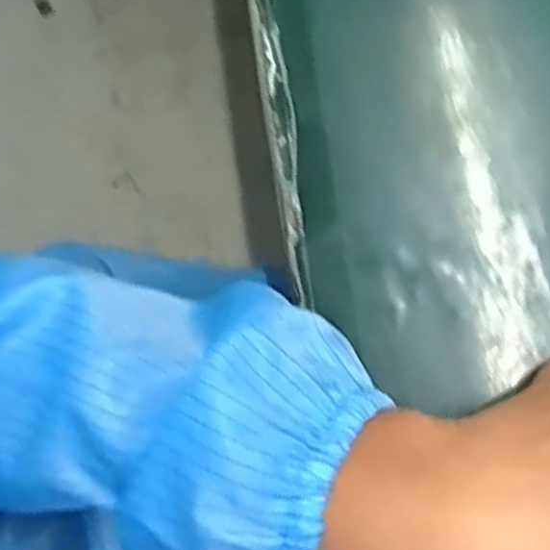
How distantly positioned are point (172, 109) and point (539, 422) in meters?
0.990

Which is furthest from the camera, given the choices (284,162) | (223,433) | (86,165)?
(86,165)

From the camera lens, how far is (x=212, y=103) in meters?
1.155

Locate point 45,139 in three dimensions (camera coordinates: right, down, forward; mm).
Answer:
(-316, -195, 1156)

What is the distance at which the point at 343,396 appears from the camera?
25.7 cm

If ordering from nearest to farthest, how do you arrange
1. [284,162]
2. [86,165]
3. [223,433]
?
[223,433] < [284,162] < [86,165]

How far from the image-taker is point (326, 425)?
0.805 feet

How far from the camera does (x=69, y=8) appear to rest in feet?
3.972

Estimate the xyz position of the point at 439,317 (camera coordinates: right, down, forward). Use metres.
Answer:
(0.072, 0.018, 0.329)

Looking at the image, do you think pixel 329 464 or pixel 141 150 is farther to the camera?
pixel 141 150

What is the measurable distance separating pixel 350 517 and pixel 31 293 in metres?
0.139

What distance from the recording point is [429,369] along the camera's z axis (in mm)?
327

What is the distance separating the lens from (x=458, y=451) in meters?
0.234

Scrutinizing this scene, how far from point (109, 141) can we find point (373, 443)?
983 mm

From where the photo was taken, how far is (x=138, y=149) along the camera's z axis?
1161 millimetres

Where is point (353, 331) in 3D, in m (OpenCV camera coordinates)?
(0.036, 0.024, 0.340)

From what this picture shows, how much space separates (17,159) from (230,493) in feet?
3.289

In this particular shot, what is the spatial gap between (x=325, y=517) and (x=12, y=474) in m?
0.115

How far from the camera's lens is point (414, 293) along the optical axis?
334mm

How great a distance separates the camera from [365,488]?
9.21 inches

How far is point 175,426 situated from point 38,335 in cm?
7.8

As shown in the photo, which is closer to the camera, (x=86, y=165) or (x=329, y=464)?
(x=329, y=464)
